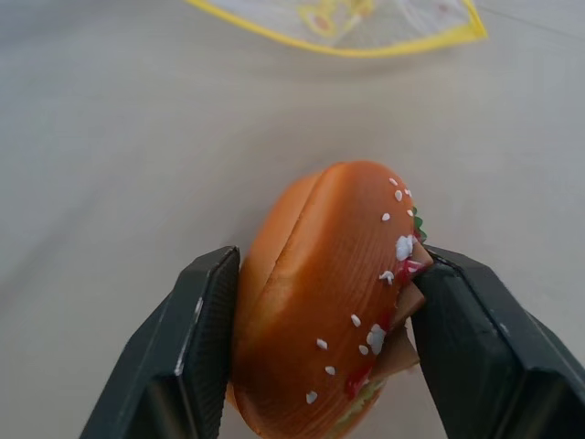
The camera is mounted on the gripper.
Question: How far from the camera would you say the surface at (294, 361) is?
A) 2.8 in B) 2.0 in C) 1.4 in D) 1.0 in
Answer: A

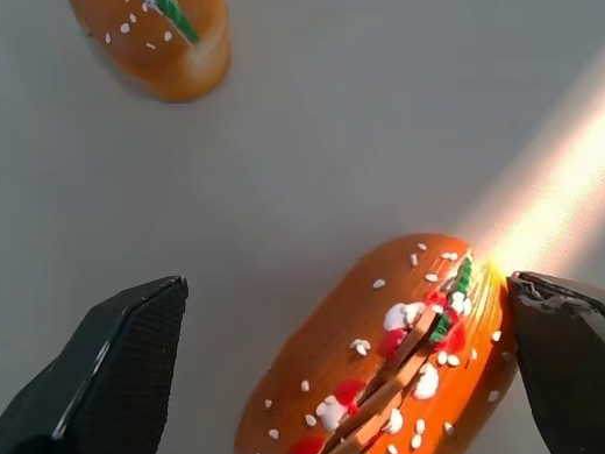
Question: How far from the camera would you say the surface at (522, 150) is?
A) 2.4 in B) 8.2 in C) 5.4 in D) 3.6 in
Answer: C

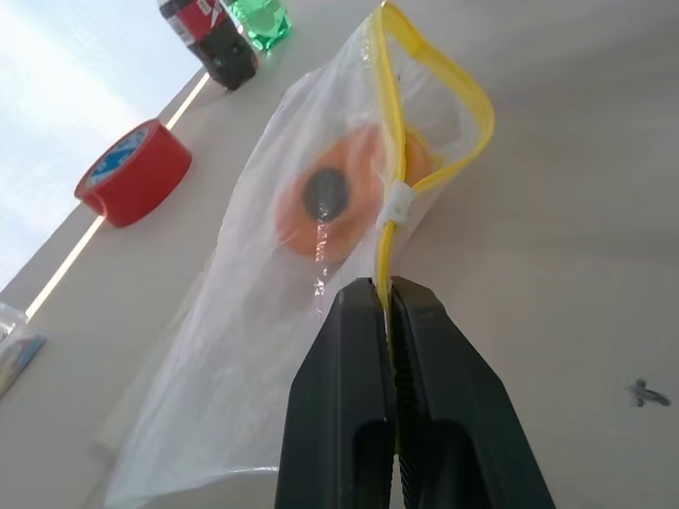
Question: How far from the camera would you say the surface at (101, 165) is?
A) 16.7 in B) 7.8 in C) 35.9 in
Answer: A

